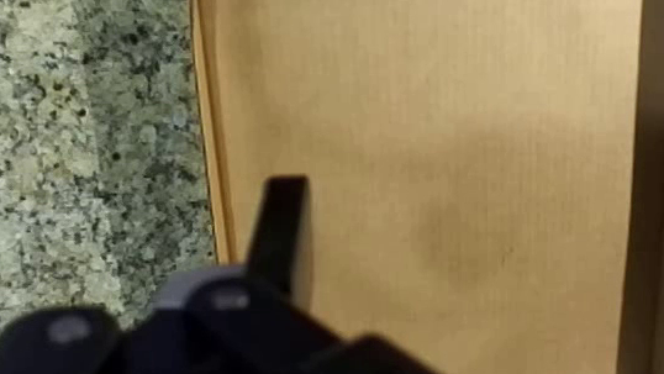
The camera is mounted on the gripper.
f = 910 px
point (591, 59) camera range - 58 centimetres
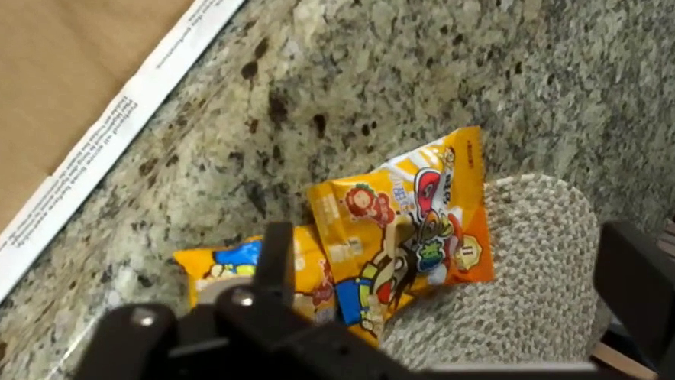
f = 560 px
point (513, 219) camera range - 37 centimetres
